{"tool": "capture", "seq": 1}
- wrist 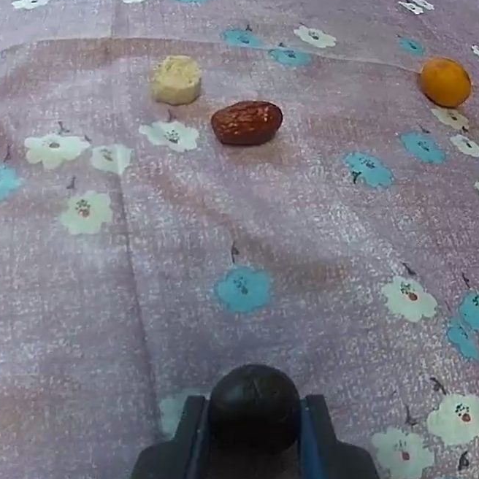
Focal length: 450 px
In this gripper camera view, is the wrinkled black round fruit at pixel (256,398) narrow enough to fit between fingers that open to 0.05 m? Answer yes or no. Yes
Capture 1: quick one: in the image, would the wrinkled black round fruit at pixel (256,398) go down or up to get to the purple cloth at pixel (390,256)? Up
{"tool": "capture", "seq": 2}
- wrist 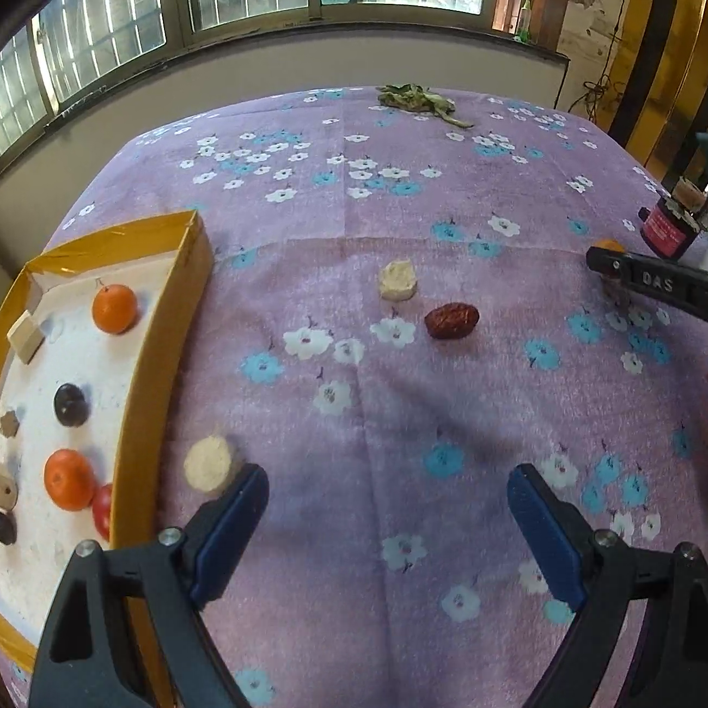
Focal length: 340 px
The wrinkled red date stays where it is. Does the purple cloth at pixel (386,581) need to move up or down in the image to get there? Up
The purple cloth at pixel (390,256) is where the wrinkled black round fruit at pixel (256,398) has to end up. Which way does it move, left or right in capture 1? Right
